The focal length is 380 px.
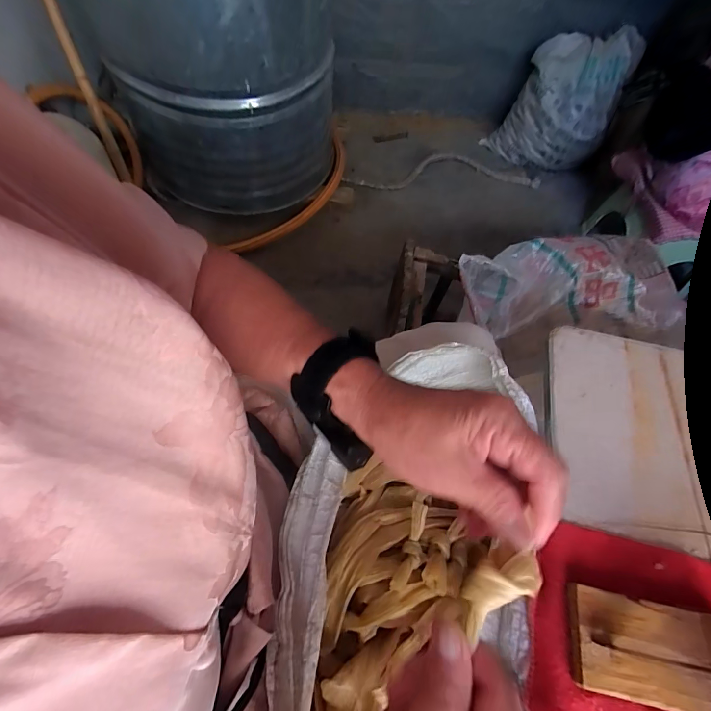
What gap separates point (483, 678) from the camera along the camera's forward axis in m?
0.183

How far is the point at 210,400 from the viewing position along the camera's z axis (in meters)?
0.177

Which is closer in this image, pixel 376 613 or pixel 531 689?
pixel 531 689

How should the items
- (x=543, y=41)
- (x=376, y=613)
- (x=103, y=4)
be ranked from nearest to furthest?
(x=376, y=613) < (x=103, y=4) < (x=543, y=41)

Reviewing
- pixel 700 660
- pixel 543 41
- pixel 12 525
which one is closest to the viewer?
pixel 12 525

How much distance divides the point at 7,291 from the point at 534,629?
0.369 meters

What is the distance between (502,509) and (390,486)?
0.226m

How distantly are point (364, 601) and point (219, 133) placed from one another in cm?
97.6

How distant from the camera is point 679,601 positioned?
0.917ft

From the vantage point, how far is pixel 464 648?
18.6cm

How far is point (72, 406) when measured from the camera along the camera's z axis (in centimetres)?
13.9

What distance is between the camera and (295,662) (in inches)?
10.70

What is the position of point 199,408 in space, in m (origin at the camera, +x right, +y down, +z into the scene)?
(-0.072, 0.024, 0.174)

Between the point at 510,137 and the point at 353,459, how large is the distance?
4.705 feet

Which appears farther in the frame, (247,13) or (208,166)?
(208,166)

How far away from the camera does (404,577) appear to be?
34.0cm

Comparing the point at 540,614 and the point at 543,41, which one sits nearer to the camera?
the point at 540,614

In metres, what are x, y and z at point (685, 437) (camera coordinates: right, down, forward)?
(0.313, 0.077, 0.360)

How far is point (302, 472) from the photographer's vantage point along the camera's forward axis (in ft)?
1.098

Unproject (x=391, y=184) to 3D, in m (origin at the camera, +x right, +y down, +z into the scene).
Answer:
(0.116, -0.549, 1.219)

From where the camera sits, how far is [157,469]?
162mm

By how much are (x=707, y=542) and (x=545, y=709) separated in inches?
7.44

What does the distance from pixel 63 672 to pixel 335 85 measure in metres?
1.641
